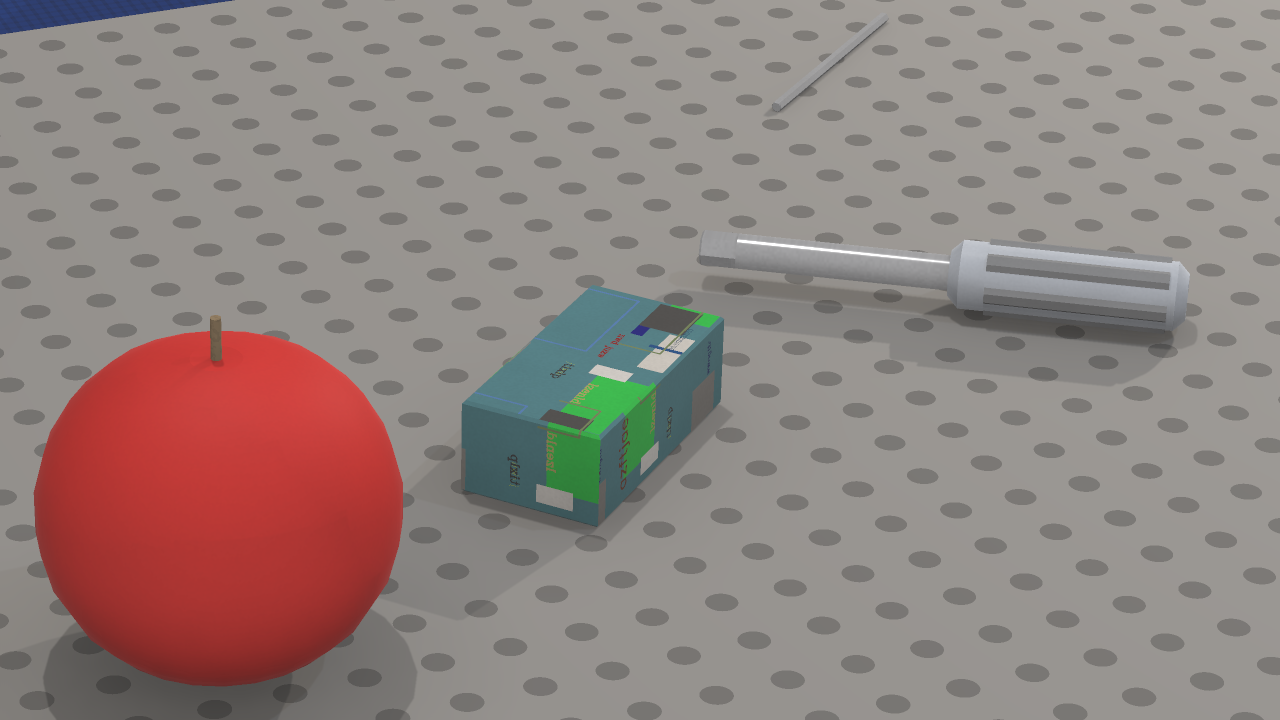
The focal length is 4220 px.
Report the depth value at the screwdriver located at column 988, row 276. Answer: 111.5 cm.
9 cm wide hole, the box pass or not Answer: Yep.
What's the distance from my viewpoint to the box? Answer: 102.4 cm.
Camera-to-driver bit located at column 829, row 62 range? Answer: 126.0 cm.
